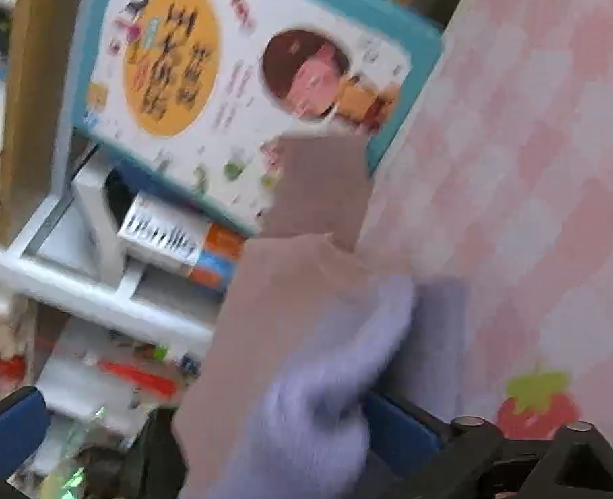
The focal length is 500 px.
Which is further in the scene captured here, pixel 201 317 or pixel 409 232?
pixel 201 317

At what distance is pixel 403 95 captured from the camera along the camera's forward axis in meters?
0.35

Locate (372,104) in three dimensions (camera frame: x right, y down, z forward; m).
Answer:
(0.052, -0.107, 0.365)

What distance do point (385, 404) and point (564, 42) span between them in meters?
0.17

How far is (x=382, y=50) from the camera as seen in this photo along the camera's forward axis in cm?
34.2

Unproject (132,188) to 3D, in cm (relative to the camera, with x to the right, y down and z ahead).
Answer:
(-19.9, -7.2, 55.4)

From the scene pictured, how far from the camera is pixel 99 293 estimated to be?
54.2cm

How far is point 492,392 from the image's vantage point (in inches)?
6.47

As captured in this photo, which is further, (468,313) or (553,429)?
(468,313)

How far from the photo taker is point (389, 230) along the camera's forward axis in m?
0.32

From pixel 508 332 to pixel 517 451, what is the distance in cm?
9.4

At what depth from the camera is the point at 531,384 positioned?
147mm

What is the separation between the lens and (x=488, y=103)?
0.24m

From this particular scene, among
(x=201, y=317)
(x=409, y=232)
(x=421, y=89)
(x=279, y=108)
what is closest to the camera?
(x=409, y=232)

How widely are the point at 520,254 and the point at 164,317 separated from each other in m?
0.46

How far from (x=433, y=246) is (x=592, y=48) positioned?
0.13 metres

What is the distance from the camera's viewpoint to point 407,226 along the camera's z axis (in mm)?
294
